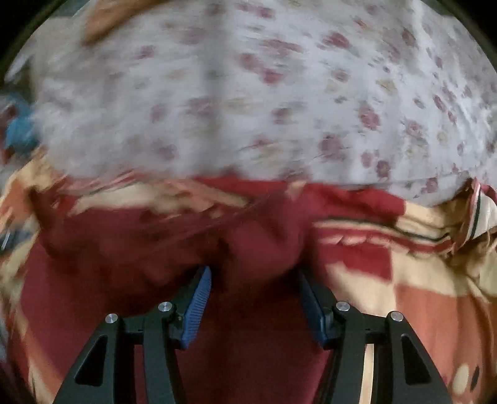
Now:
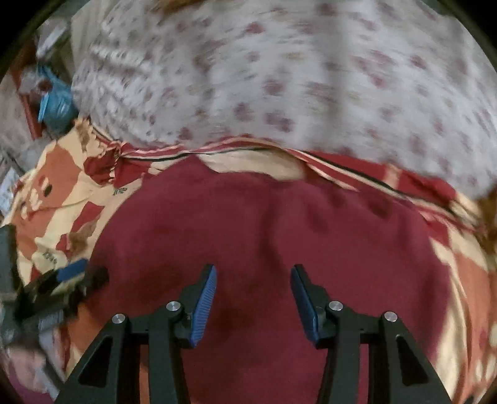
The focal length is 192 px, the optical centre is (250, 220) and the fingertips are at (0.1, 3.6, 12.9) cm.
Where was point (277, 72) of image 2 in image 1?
[161, 96]
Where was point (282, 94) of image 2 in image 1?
[164, 119]
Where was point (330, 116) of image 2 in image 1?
[211, 134]
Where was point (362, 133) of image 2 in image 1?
[249, 147]
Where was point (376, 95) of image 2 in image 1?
[268, 95]
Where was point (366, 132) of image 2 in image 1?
[254, 145]
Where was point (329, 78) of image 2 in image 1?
[209, 89]
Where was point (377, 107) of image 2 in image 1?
[270, 110]
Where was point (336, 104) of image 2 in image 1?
[216, 118]
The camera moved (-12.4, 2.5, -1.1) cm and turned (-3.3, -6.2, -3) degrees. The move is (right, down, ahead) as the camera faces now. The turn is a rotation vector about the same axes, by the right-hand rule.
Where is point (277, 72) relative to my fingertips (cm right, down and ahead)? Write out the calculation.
Match in image 1: (161, 96)
Lens distortion: too large to triangulate
Estimated depth ~ 20.5 cm
Right of the camera ~ 3.8 cm
Down from the camera ~ -20.5 cm
From the fingertips = (right, down, depth) - fingertips = (3.8, -20.5, 20.5) - (0.1, 3.6, 12.9) = (3.7, -24.1, 7.6) cm
Between the fingers? no
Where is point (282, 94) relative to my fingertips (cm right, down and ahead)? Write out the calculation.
Match in image 1: (164, 119)
Lens distortion: too large to triangulate
Estimated depth ~ 21.8 cm
Right of the camera ~ 4.5 cm
Down from the camera ~ -17.2 cm
From the fingertips = (right, down, depth) - fingertips = (4.5, -17.2, 21.8) - (0.1, 3.6, 12.9) = (4.4, -20.8, 8.9) cm
Between the fingers? no
